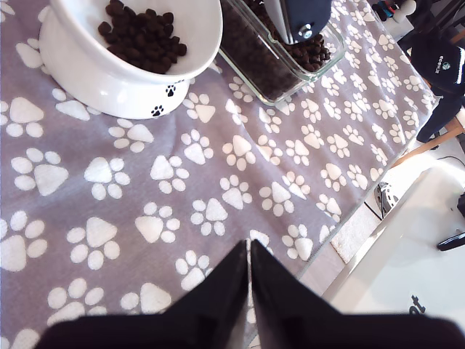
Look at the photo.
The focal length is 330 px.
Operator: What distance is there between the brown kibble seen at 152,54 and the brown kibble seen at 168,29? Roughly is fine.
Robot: approx 4 centimeters
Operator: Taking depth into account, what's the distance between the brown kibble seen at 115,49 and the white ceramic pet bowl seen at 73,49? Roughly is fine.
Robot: Around 3 centimeters, point to point.
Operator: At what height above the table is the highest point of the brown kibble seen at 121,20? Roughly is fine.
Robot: Its top is 4 centimeters up.
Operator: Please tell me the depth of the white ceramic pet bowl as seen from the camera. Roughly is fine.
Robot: About 22 centimeters.
